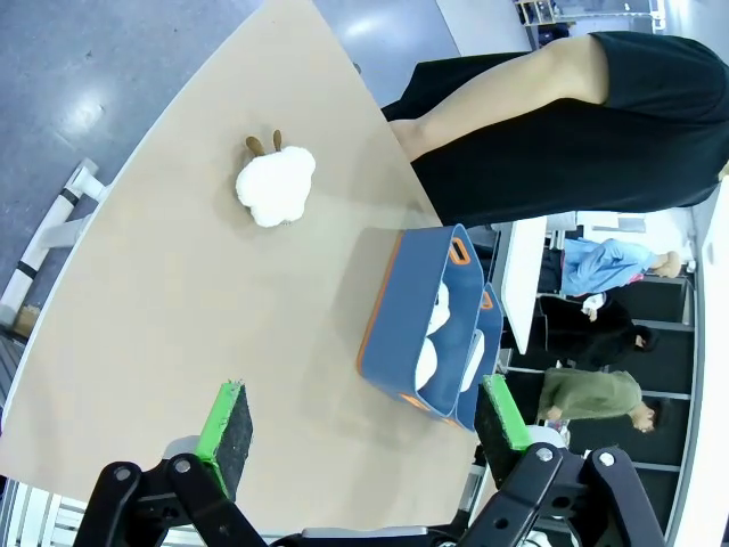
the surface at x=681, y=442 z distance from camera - 264.8 cm
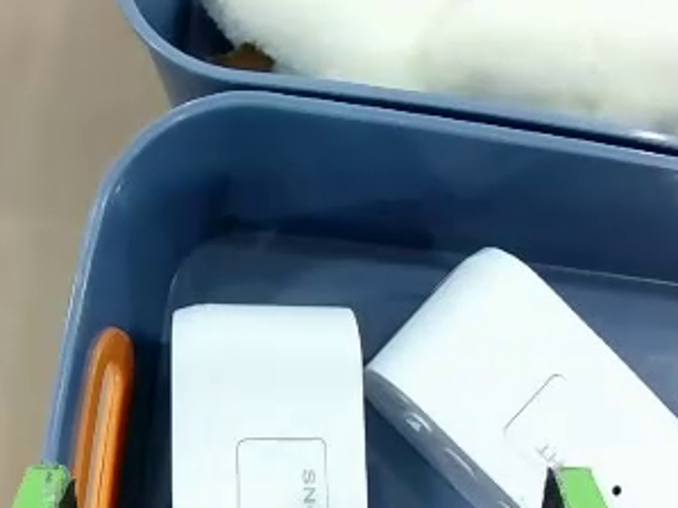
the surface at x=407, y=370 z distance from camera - 20.5 cm
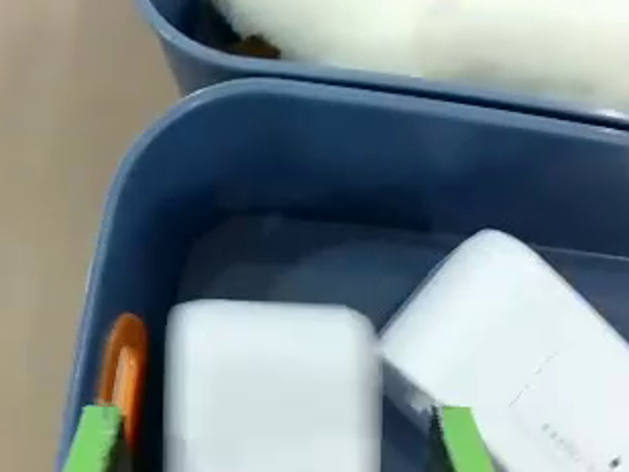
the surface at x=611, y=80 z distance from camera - 22.7 cm
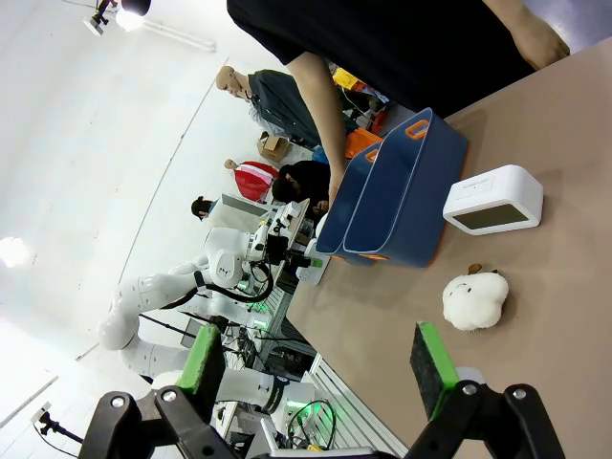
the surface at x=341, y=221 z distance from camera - 90.3 cm
